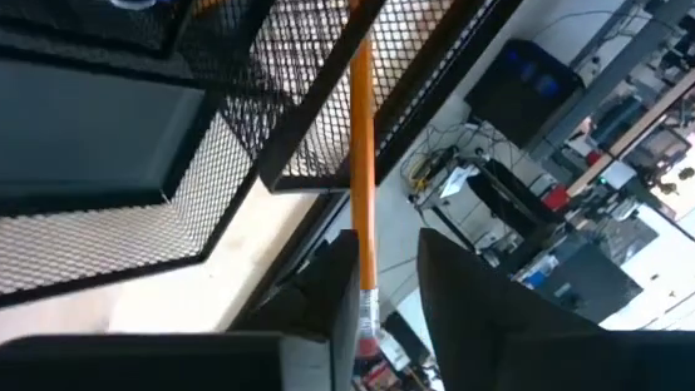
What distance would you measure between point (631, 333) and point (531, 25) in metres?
2.655

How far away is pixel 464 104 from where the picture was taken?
260.5 centimetres

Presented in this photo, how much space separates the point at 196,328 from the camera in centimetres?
39.4

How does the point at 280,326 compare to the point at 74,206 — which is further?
the point at 74,206

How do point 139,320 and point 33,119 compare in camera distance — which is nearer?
point 33,119

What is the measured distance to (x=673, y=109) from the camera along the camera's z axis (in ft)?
7.047

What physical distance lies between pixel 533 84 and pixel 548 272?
132.7 cm

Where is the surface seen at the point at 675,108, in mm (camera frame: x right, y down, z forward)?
(1812, -481, 2159)

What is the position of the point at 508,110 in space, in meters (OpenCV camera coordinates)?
(0.965, -0.507, 2.388)

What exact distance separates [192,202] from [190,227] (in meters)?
0.015

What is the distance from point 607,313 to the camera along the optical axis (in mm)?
2588

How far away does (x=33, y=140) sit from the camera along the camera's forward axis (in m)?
0.170

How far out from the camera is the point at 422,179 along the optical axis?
3.076 meters

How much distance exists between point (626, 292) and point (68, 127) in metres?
3.064

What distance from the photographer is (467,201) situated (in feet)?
11.537

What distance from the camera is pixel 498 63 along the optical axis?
2401 mm

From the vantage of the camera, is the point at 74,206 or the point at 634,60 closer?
the point at 74,206
